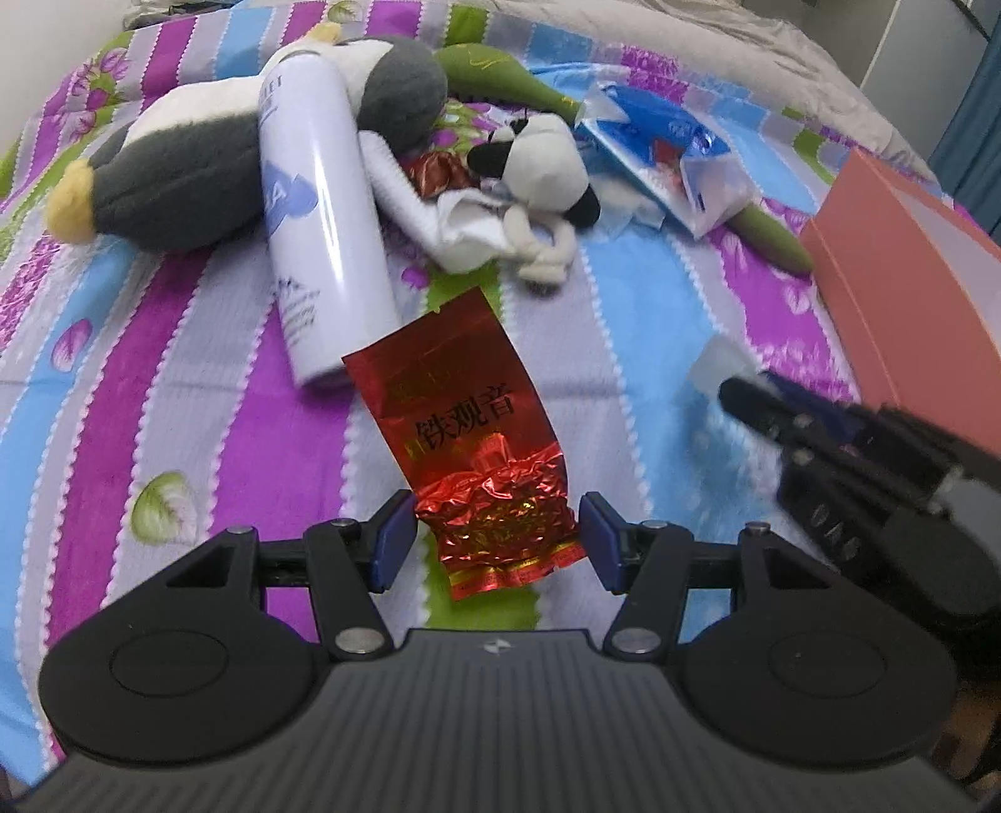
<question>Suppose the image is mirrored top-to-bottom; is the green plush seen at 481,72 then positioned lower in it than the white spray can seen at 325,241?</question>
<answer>yes</answer>
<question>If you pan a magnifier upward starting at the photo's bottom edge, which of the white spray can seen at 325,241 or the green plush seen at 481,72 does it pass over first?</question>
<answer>the white spray can</answer>
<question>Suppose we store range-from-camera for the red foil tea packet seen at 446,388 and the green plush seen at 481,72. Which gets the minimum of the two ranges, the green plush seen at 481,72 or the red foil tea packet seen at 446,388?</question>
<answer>the red foil tea packet</answer>
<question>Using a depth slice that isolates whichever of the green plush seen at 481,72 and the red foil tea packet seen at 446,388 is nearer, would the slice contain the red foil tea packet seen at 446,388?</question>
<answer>yes</answer>
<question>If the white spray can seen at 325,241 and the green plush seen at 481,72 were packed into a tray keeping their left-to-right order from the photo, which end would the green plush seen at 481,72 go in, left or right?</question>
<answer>right</answer>
